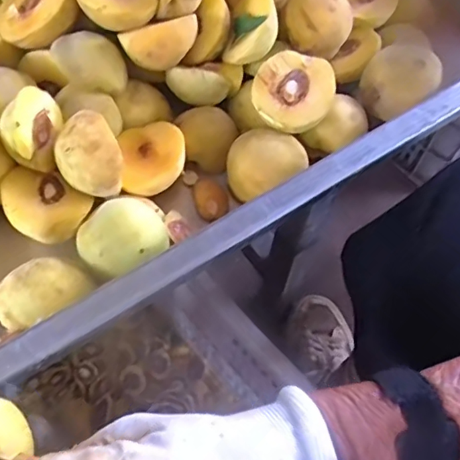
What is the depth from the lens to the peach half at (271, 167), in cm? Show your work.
Edges: (229, 186), (302, 145)
Physical size across the line of sight ~ 6.7 cm
Size in pixels = sqrt((302 - 229)**2 + (186 - 145)**2) = 84 px
Focal length ~ 530 px
Depth = focal length * physical size / size in pixels = 530 * 6.7 / 84 = 42.3 cm
